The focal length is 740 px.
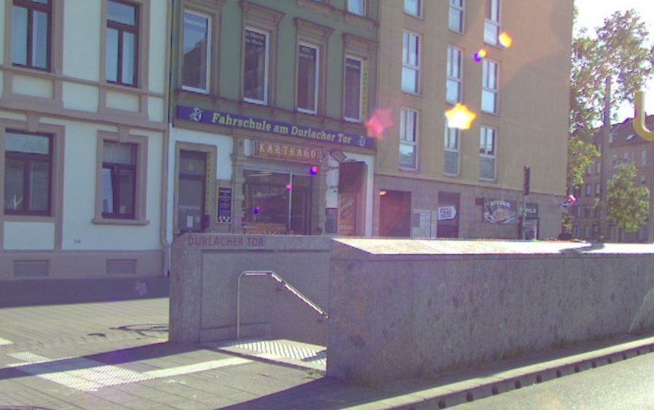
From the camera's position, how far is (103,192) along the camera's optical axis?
700 inches

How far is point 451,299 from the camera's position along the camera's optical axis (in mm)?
8277

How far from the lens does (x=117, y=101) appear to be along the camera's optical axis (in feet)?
59.4

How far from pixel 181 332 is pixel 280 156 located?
14375 millimetres

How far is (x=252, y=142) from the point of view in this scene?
851 inches

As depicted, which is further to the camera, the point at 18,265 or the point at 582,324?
the point at 18,265

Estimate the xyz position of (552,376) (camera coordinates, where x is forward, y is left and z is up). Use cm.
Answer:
(869, -244, -184)

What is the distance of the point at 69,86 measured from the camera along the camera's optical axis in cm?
1694

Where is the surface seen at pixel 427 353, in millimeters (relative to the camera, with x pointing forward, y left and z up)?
(7875, -1001, -1473)

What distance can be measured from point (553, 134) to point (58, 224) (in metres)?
26.2

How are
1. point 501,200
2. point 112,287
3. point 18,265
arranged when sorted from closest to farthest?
point 112,287 < point 18,265 < point 501,200

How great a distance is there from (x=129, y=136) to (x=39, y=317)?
8.57 m

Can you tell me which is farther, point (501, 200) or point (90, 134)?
point (501, 200)

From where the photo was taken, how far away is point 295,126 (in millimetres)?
22975

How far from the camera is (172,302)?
8.99 metres

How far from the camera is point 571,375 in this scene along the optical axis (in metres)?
8.92

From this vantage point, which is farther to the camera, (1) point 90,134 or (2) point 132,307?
(1) point 90,134

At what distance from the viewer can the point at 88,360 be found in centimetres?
740

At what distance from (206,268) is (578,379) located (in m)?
4.34

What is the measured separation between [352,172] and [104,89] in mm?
9130

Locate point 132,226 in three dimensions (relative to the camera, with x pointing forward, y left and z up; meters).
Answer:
(18.38, 4.97, -0.50)

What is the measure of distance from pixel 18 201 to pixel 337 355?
11.4 m

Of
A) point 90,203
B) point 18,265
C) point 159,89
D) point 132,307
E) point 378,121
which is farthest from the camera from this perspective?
point 378,121
